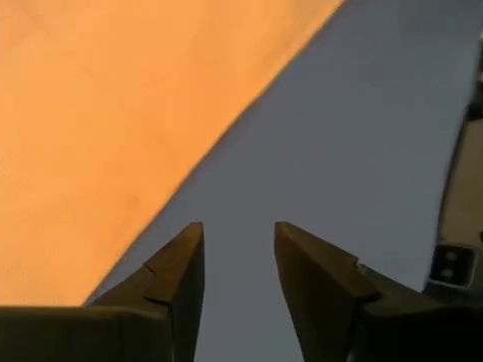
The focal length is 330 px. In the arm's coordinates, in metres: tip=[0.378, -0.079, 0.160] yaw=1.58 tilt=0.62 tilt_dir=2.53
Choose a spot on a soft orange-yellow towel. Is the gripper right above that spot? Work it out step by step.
Soft orange-yellow towel: pixel (62, 101)
Spot straight below the gripper: (144, 235)
Offset right in the image ≈ -0.064 m
Offset up in the image ≈ 0.099 m
Image right, in the arm's axes = (cos(yaw), sin(yaw)) = (cos(1.58), sin(1.58)) = (-0.009, 1.000)
Image up, in the arm's axes = (-sin(yaw), cos(yaw)) = (-1.000, -0.009)
Move = offset right * image right + offset up * image up = -0.064 * (-0.009, 1.000) + 0.099 * (-1.000, -0.009) = (-0.098, -0.065) m
Target = tip + move = (0.378, -0.079) + (-0.098, -0.065) = (0.280, -0.144) m
Length of the move = sqrt((-0.098)^2 + (-0.065)^2) = 0.118 m
Lined up (within 0.02 m)? 0.118 >= 0.02, so no
